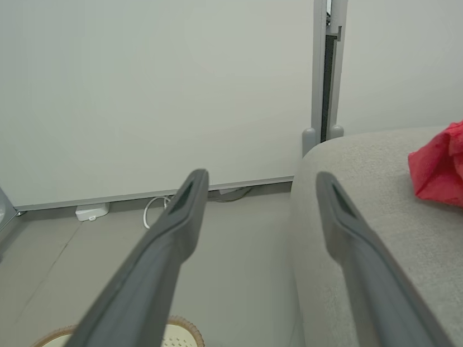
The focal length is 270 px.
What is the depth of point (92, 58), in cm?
62.2
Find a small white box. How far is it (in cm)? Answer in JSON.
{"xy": [88, 212], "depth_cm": 86.5}
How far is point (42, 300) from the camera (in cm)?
63.3
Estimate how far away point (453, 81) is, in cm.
72.3
